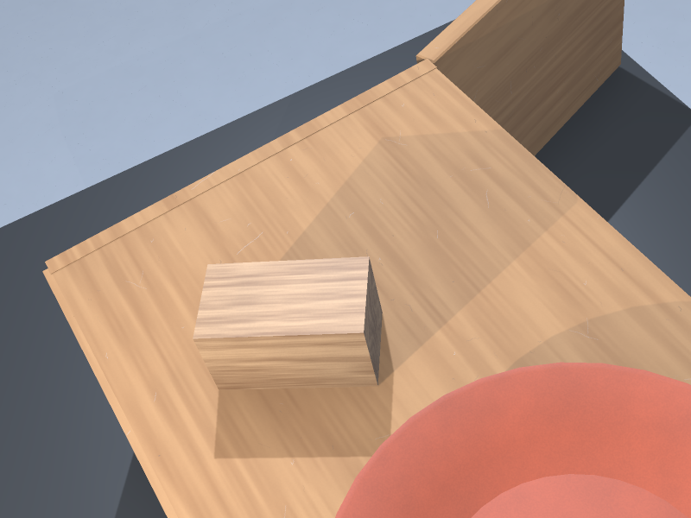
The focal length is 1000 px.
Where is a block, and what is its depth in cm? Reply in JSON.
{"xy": [290, 324], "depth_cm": 44.0}
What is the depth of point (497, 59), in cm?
65.7
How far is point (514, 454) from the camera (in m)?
0.422
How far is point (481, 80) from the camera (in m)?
0.653
